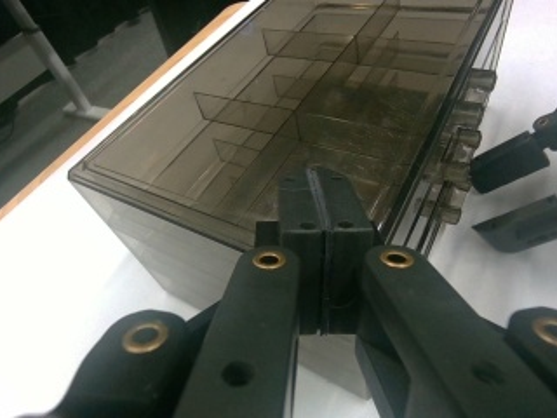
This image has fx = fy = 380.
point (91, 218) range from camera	0.29 m
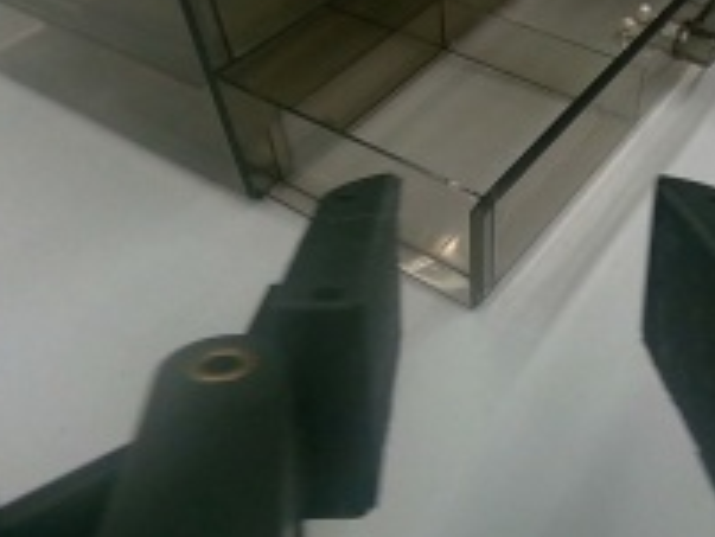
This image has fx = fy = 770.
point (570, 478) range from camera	0.14 m
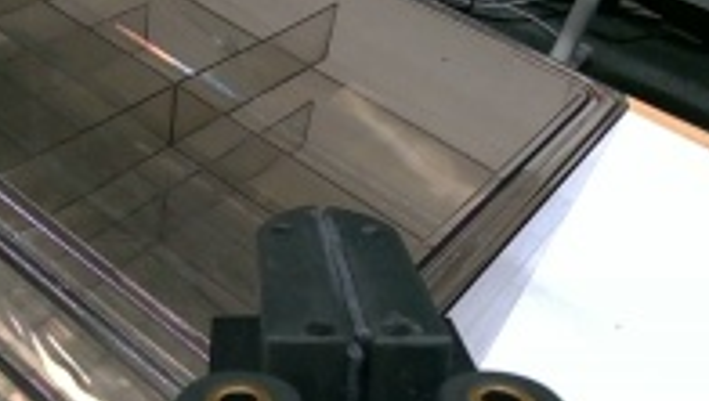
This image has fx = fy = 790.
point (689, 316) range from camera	0.30 m
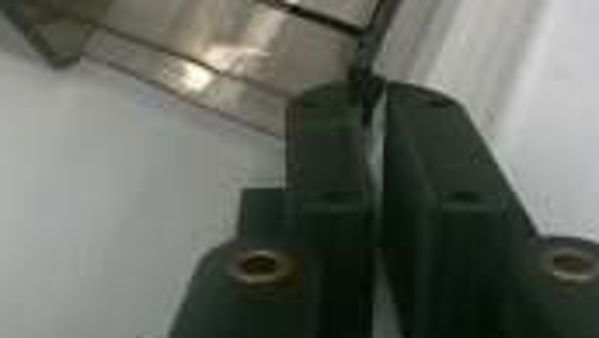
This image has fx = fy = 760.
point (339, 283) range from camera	0.08 m
